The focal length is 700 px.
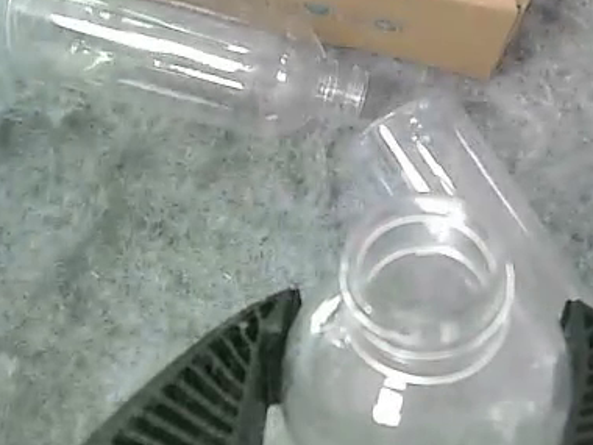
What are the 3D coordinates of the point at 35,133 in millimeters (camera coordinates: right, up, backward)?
(-94, 33, -270)

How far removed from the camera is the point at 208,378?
110 mm

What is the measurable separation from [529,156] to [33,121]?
183 mm

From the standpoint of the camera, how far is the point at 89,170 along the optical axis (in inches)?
10.41

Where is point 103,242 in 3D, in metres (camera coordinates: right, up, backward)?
(-0.067, -0.007, -0.259)

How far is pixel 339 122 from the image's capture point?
0.835 ft

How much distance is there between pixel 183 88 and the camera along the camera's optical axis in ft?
0.870

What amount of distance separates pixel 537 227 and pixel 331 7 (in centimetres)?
10.5

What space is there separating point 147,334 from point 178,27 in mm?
109

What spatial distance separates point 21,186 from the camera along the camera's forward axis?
10.44 inches

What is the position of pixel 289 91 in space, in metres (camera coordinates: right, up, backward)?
(-0.003, 0.048, -0.259)

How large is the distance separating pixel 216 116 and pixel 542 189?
0.405 feet

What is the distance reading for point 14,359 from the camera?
25.0 cm

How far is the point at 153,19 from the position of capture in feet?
0.847

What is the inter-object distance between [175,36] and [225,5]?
0.025 meters

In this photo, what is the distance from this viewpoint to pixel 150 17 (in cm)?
25.8

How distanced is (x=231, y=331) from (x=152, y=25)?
0.552 feet

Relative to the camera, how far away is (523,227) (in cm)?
24.1
